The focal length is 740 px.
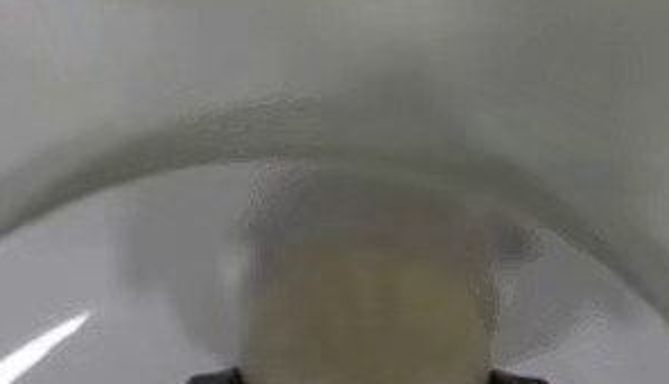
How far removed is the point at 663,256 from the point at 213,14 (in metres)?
0.173

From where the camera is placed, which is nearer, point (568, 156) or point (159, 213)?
point (159, 213)

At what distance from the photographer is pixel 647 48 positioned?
25.7 centimetres

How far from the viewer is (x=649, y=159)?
0.254 metres

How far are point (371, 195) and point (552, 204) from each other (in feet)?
0.224

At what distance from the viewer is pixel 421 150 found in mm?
250

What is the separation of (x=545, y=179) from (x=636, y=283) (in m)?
0.047

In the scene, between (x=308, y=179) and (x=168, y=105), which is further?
(x=168, y=105)

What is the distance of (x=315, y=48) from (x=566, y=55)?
86 millimetres

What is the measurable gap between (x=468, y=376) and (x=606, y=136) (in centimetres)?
9.7

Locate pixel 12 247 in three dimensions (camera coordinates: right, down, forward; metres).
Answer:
(-0.095, 0.016, 0.216)

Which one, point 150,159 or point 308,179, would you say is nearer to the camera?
point 308,179

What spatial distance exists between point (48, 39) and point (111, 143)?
0.041m

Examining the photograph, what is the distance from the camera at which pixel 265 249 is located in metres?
0.225

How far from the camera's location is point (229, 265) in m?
0.226

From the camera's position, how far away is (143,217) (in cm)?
22.0

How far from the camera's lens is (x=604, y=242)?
25.0 cm

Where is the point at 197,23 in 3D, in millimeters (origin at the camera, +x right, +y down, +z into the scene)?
(-46, -56, 250)

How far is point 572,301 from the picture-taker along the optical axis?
0.222 m

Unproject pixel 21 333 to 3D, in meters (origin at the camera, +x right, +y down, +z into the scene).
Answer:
(-0.094, 0.043, 0.221)

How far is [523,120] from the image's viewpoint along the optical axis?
0.829ft
